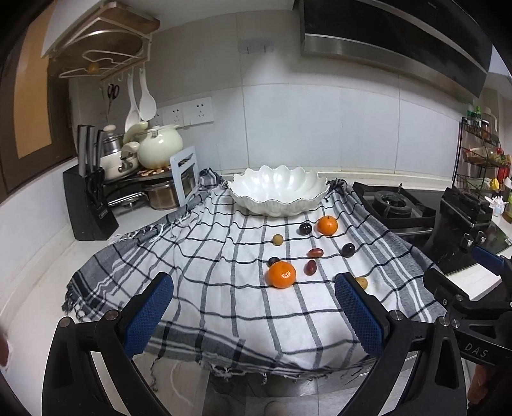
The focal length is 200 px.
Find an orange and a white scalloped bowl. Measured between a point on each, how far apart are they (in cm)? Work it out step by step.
Orange: at (281, 272), depth ≈ 29.4 cm
White scalloped bowl: at (280, 191), depth ≈ 61.9 cm
Gap in the image plane ≈ 17.1 cm
Depth gap = 61.9 − 29.4 = 32.5 cm
Straight-line distance = √(gap in the image plane² + depth gap²) = √(17.1² + 32.5²) = 36.7 cm
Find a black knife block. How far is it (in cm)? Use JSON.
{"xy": [91, 217], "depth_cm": 40.8}
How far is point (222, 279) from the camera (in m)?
0.325
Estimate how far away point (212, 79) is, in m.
0.528
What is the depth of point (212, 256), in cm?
38.0
